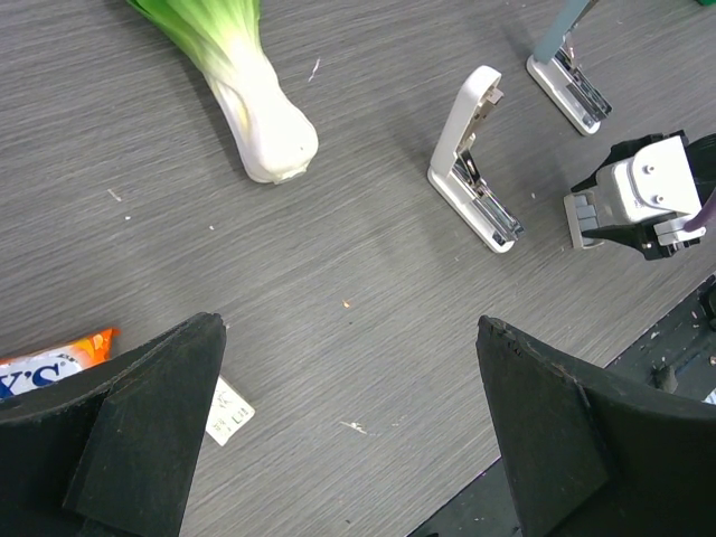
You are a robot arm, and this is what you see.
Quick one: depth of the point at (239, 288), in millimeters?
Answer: 324 mm or so.
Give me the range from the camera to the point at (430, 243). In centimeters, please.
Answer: The point at (430, 243) sits about 38.6 cm away.
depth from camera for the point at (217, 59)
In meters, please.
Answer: Looks like 0.288 m.
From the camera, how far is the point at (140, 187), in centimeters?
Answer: 30.7 cm or so.
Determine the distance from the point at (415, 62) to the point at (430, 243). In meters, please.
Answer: 0.169 m or so.
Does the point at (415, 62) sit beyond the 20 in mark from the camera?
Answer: No
